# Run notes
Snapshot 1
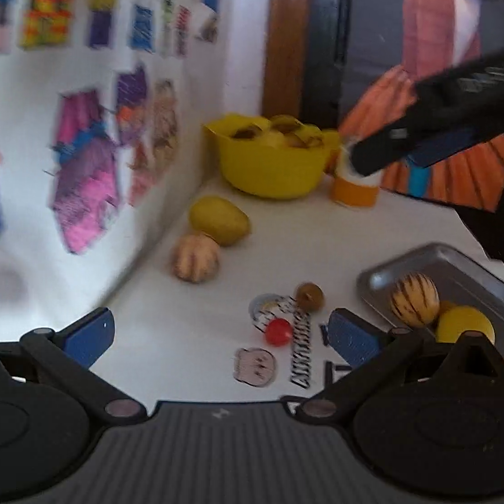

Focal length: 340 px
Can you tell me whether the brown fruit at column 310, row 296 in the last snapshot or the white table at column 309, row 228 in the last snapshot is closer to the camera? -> The brown fruit.
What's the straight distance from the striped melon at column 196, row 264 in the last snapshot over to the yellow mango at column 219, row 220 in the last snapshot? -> 7.6 centimeters.
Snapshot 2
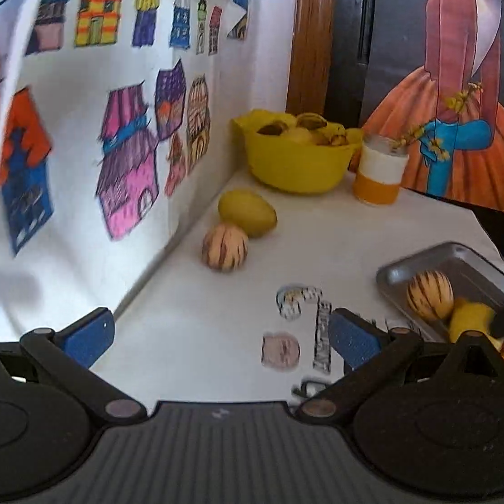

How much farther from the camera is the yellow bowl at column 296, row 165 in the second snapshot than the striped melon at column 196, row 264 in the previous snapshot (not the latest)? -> 16.3 centimeters.
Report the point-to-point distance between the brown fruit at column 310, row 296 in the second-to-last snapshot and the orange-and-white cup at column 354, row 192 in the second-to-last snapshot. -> 27.5 centimeters.
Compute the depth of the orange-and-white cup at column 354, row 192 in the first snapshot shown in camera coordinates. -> 50.6 centimeters.
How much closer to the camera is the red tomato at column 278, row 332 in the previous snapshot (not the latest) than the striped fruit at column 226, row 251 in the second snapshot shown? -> 7.2 centimeters.
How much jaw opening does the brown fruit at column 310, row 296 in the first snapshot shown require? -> 2.8 centimeters.
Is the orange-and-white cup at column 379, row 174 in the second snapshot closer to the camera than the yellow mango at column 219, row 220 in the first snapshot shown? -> No.
